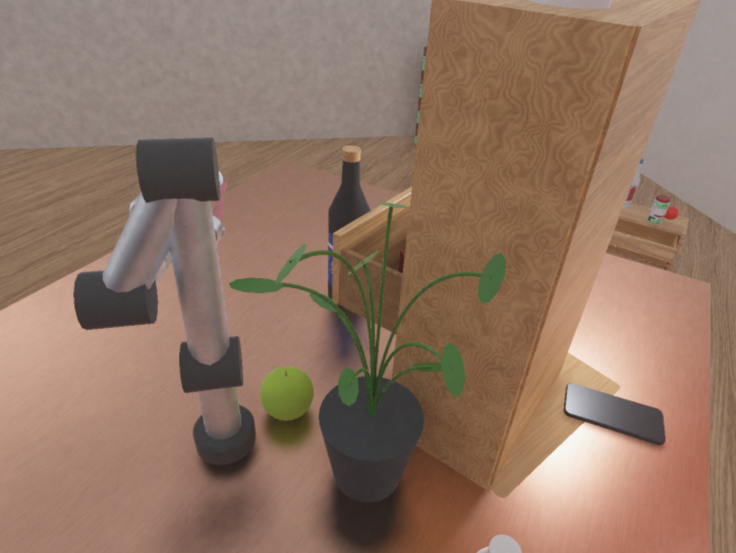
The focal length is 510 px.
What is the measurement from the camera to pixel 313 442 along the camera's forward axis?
2.375 feet

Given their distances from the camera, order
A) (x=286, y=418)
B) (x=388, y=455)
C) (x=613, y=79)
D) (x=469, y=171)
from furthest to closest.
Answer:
(x=286, y=418) → (x=388, y=455) → (x=469, y=171) → (x=613, y=79)

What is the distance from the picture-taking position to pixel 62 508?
2.067 ft

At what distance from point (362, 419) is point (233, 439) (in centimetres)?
19.0

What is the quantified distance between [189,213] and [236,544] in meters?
0.392

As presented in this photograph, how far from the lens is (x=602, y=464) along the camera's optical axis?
71.5cm

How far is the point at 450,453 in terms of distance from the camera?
0.687 metres

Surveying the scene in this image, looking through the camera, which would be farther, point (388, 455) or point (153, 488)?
point (153, 488)

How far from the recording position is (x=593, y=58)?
37.3 centimetres

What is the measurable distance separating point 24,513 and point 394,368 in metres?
0.485

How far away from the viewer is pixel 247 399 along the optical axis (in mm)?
781

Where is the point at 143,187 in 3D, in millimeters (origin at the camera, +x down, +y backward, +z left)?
(-82, -475, 209)

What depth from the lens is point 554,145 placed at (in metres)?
0.419

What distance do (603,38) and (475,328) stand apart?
30.5 cm

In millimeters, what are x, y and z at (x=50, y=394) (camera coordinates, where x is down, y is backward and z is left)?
(178, -772, 478)

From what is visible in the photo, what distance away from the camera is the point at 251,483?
0.669 m

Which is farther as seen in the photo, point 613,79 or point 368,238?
point 368,238
